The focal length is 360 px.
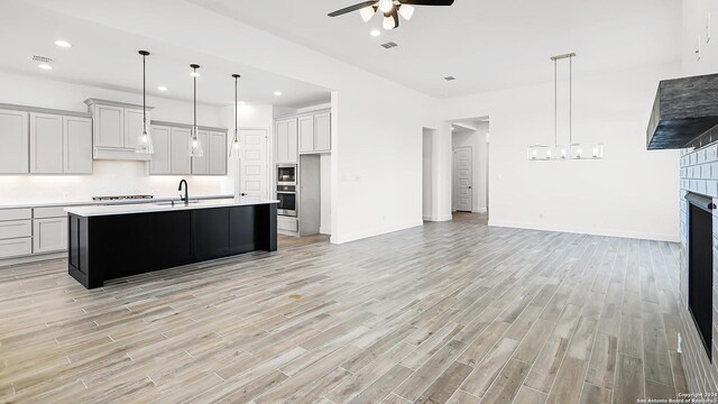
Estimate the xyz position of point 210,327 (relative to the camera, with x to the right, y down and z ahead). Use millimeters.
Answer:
(-1264, 1063, 3023)

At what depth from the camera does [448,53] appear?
6281 mm

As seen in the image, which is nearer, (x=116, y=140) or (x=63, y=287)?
(x=63, y=287)

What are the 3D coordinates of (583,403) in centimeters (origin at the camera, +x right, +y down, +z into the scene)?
(125, 112, 197)

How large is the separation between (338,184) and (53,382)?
16.5ft

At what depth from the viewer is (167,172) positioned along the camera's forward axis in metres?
7.75

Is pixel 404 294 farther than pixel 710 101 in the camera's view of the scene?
Yes

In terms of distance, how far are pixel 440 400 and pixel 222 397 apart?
4.07ft

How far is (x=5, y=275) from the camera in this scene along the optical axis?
4832 mm

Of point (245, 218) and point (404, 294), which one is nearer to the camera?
point (404, 294)

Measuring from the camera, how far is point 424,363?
242 cm

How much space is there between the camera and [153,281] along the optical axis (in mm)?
4387

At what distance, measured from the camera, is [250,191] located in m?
8.66

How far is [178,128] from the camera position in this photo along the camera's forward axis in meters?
7.89

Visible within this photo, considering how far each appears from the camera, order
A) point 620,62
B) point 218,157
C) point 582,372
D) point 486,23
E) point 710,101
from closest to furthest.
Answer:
1. point 710,101
2. point 582,372
3. point 486,23
4. point 620,62
5. point 218,157

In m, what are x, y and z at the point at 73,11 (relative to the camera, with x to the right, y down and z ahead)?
(-2.94, -1.96, 3.66)

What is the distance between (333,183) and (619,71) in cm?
621

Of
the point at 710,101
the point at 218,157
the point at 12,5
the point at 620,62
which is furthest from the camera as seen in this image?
the point at 218,157

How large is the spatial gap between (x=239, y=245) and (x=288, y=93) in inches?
129

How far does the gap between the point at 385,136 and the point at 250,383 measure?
650 cm

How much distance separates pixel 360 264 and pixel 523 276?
7.09 ft

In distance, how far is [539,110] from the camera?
27.2 ft

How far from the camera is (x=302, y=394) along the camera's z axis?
2068mm
